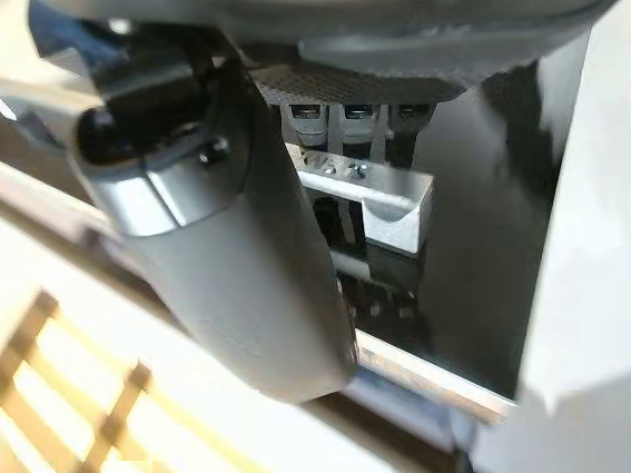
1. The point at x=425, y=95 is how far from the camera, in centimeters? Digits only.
7.4
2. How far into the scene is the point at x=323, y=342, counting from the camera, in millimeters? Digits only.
94
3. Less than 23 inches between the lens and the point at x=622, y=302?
yes
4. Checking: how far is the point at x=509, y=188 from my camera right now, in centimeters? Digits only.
24.4
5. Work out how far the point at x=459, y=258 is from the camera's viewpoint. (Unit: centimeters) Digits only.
22.2
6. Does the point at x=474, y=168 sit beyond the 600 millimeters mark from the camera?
no
